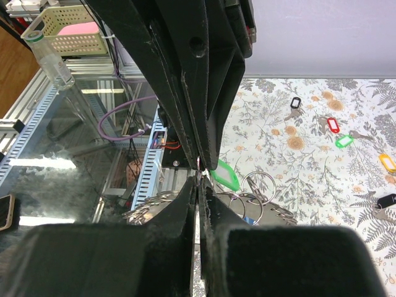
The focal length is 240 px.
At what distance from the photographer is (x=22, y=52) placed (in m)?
2.005

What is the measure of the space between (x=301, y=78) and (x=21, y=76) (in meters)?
2.183

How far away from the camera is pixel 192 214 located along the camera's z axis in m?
0.091

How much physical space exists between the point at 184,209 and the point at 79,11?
1148mm

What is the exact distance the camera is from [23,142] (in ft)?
2.128

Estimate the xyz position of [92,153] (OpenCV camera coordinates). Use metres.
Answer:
(-0.274, 0.006, 0.614)

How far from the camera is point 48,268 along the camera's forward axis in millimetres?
31

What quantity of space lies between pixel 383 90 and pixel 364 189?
34.1 cm

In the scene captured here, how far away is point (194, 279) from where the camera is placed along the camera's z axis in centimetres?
8.3

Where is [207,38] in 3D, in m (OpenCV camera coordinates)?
(0.003, -0.053, 0.113)

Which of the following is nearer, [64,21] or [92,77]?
[92,77]

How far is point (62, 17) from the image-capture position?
976mm

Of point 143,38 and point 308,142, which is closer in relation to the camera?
point 143,38

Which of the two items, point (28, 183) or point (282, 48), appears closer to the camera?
point (28, 183)

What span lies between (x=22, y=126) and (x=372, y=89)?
0.995 meters

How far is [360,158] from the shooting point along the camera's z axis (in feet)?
1.816

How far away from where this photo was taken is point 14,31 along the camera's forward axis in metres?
1.356
